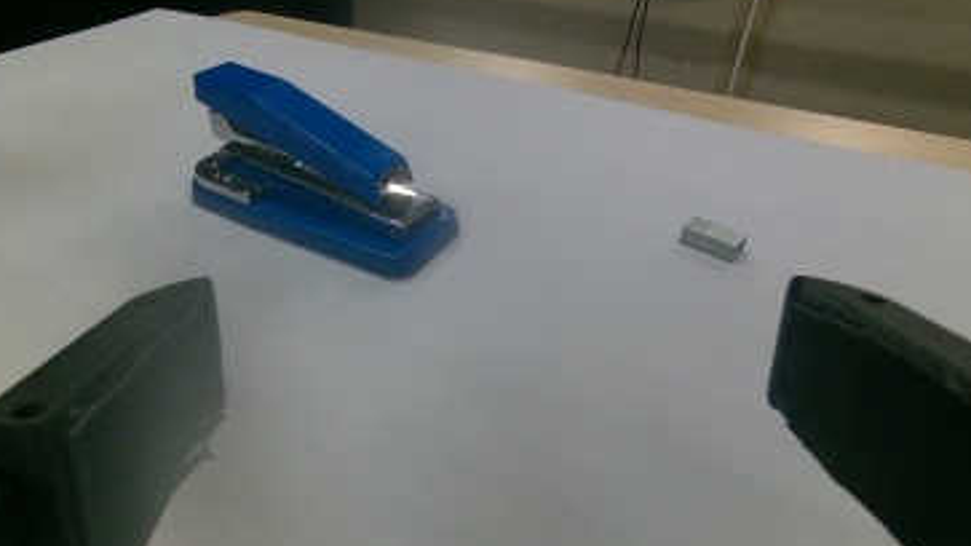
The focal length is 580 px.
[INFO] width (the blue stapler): 58 millimetres.
